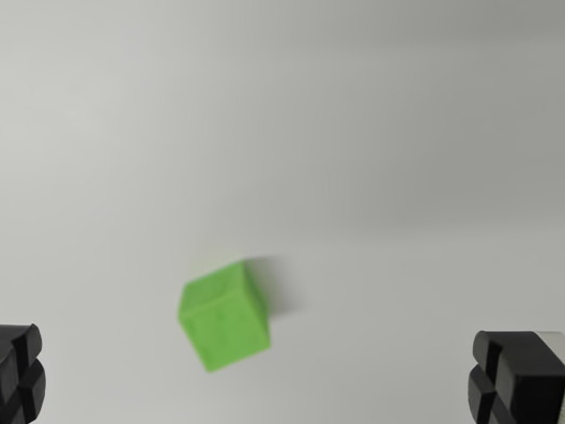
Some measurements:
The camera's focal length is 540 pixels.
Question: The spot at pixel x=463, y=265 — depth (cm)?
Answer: 45.9 centimeters

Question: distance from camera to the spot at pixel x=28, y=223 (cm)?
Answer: 42.3 centimeters

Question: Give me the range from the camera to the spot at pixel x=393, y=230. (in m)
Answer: 0.445 meters

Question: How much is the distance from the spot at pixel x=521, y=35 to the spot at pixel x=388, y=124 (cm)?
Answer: 11.3 centimeters

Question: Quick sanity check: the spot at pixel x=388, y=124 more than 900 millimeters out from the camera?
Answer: no

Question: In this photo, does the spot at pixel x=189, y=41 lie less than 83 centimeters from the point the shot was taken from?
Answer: yes

